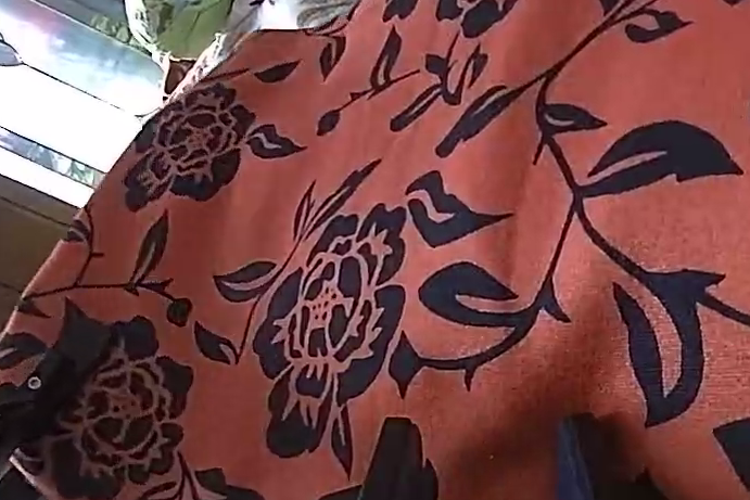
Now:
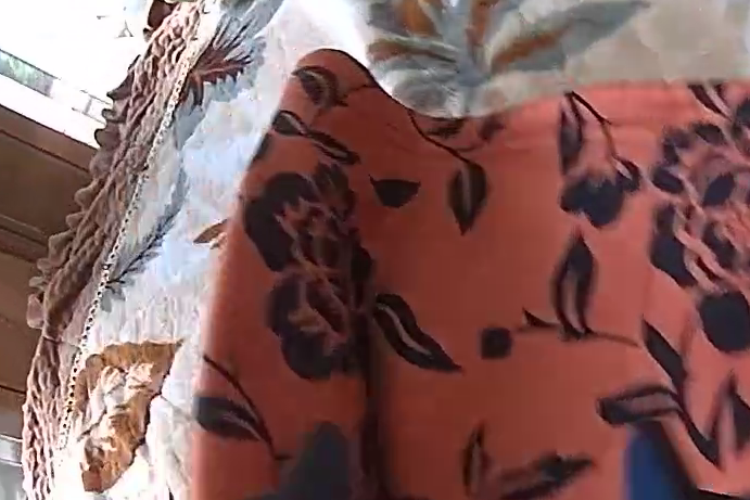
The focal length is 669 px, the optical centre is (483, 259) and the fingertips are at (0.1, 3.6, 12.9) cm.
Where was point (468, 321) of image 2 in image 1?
[314, 120]
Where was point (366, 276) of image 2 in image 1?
[247, 123]
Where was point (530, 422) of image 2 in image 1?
[343, 159]
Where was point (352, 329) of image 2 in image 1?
[226, 158]
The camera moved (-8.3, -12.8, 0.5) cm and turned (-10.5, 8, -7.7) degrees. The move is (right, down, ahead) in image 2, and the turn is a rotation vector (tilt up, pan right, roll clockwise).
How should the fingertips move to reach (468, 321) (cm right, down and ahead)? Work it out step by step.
Same point in image 1: (314, 120)
Lens distortion: small
With the camera's turn undone = (314, 120) rotated by (10.5, -8, 7.7) degrees = (228, -56)
Disparity in y = -56 − 321 = -377 px
Pixels from centre = -56 − 259 = -315 px
Depth = (focal length × move down − pixels from centre × move ahead) / disparity = (669 × (-12.8) − (-315) × 0.5) / (-377) = (-8563.2 − (-157.5)) / (-377) = -8405.7 / (-377) = 22.3 cm
Right of the camera = (x − centre x) × depth / focal length = (468 − 483) × 22.3 / 669 = -0.5 cm
Down from the camera = (y − centre y) × depth / focal length = (321 − 259) × 22.3 / 669 = 2.1 cm
From the fingertips = (right, down, depth) − fingertips = (-0.5, 2.1, 22.3) − (0.1, 3.6, 12.9) = (-0.6, -1.5, 9.4) cm
Between the fingers? no
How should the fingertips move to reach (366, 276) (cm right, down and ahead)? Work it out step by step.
Same point in image 1: (247, 123)
Lens distortion: large, but it has little effect on this depth
With the camera's turn undone = (247, 123) rotated by (10.5, -8, 7.7) degrees = (149, -66)
Disparity in y = -66 − 276 = -342 px
Pixels from centre = -66 − 259 = -325 px
Depth = (focal length × move down − pixels from centre × move ahead) / disparity = (669 × (-12.8) − (-325) × 0.5) / (-342) = (-8563.2 − (-162.5)) / (-342) = -8400.7 / (-342) = 24.6 cm
Right of the camera = (x − centre x) × depth / focal length = (366 − 483) × 24.6 / 669 = -4.3 cm
Down from the camera = (y − centre y) × depth / focal length = (276 − 259) × 24.6 / 669 = 0.6 cm
From the fingertips = (right, down, depth) − fingertips = (-4.3, 0.6, 24.6) − (0.1, 3.6, 12.9) = (-4.4, -3.0, 11.7) cm
Between the fingers? no
